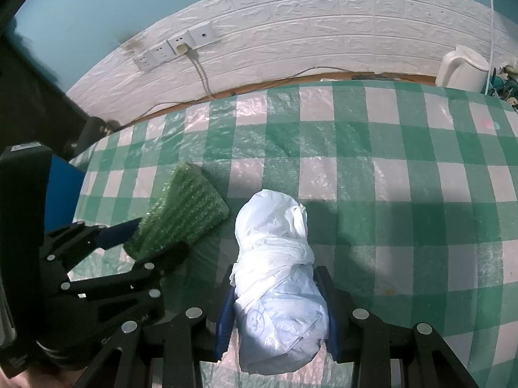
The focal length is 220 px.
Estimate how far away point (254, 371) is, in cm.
7.6
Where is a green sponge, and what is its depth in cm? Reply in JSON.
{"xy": [189, 207], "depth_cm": 16.3}
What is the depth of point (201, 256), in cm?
17.2
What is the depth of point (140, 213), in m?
0.196
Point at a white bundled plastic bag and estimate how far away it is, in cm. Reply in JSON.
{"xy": [281, 308], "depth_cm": 7.9}
